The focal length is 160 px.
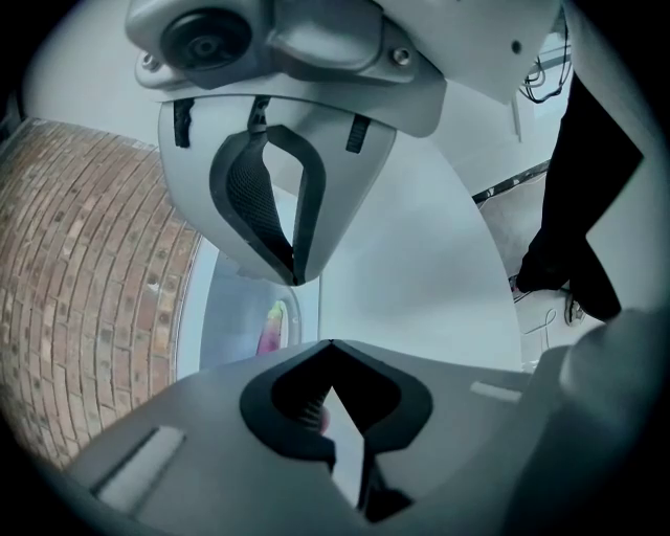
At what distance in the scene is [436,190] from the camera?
0.683 feet

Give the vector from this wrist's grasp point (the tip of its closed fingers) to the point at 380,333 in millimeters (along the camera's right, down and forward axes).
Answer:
(59, 46, 110)

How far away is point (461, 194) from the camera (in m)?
0.18

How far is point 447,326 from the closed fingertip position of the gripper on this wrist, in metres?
0.14

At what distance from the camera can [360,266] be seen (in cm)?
27.6

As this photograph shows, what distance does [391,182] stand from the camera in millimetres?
270

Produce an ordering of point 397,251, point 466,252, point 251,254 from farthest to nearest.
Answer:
1. point 397,251
2. point 466,252
3. point 251,254

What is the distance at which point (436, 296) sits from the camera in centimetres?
17.9

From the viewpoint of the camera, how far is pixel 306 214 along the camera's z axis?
7.9 cm

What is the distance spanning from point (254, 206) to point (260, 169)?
2.8cm

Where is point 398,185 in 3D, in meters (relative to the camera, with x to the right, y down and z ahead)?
(0.115, -0.148, 0.258)

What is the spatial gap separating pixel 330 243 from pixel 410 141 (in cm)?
34.0

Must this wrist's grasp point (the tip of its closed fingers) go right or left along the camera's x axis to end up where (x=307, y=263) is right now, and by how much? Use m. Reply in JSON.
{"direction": "left", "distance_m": 0.026}

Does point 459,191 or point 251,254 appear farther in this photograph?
point 459,191

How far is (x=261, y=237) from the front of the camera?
0.287 feet

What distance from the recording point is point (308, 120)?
0.05 meters

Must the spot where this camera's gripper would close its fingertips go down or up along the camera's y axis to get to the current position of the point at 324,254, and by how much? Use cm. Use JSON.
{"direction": "up", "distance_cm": 6.1}

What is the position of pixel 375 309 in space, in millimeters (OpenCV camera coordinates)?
(62, 66, 238)

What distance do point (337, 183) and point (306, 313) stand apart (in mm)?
279

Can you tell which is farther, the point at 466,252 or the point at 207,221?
the point at 466,252

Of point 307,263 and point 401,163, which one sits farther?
point 401,163

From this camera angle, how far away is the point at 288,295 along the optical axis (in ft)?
1.04

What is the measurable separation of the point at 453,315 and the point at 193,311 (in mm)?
333

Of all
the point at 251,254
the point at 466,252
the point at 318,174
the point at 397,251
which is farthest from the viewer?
the point at 397,251

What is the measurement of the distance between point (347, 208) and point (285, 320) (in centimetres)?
29.3

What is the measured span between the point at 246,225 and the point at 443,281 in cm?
21.4

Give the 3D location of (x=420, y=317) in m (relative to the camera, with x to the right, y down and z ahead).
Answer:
(0.111, 0.066, 0.186)
